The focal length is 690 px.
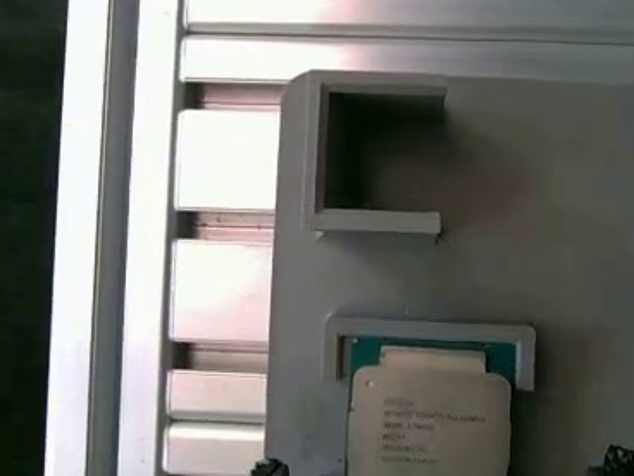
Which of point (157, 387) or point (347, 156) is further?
point (157, 387)

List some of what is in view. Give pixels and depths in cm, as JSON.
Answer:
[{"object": "grey fixture", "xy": [622, 309], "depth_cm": 18.9}, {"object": "cpu", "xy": [428, 437], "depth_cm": 18.1}]

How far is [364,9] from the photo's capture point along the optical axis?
20.8 centimetres

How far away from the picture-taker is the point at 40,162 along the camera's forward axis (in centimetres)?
112.4

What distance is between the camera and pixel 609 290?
189mm

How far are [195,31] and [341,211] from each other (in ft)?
0.298

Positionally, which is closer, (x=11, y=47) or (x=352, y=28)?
(x=352, y=28)

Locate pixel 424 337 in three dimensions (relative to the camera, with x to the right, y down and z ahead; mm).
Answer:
(29, 27, 185)

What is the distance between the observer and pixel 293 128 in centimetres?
20.4

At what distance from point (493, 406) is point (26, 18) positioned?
1.151m

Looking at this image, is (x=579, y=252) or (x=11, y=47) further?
(x=11, y=47)

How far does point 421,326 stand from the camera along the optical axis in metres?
0.186

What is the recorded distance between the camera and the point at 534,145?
193 mm

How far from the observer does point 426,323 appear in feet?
0.609

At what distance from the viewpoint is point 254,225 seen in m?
0.214

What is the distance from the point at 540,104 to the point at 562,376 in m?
0.079

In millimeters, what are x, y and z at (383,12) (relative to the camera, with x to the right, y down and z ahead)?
(20, -69, 207)

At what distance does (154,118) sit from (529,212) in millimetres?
118
